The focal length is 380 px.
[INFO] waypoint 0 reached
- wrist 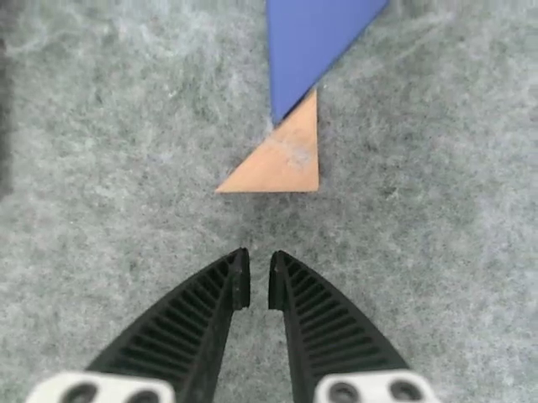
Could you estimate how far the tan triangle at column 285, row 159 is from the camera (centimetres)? 12.8 cm
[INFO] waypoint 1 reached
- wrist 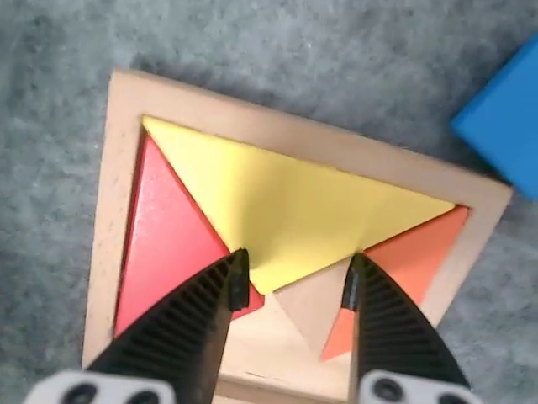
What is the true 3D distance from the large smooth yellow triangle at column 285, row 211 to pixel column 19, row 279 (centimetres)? 11.2 cm
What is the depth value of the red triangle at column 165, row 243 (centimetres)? 12.7 cm
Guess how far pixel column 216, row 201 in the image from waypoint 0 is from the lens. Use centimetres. 13.4 cm
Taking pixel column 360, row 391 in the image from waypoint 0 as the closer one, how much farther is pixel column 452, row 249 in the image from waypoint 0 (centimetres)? 7.4 cm
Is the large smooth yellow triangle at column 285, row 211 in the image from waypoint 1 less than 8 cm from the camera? no
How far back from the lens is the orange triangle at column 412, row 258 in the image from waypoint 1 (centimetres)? 12.5 cm
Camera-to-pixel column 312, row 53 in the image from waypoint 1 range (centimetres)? 10.8 cm
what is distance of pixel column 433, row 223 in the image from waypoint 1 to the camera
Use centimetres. 12.0 cm
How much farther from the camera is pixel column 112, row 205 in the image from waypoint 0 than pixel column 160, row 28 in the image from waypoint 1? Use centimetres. 2.2 cm
